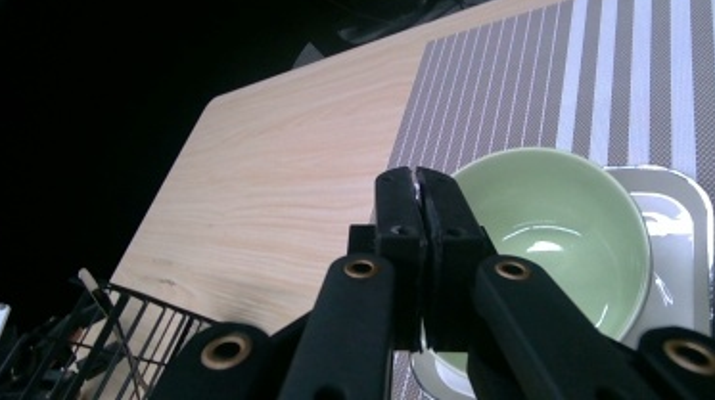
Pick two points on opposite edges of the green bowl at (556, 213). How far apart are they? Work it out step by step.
True size ≈ 10.3 cm
Edges: (483, 157), (649, 287)
Size in the image = √((649 − 483)² + (287 − 157)²) = 211 px
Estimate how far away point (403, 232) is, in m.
0.081
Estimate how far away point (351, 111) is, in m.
0.473
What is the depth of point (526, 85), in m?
0.340
